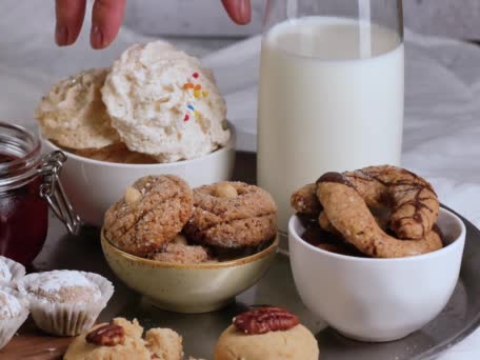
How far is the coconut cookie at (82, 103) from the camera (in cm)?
97.9
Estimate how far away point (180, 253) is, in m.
0.882
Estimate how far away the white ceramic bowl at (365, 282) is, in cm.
85.2
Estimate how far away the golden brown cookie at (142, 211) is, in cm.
88.4
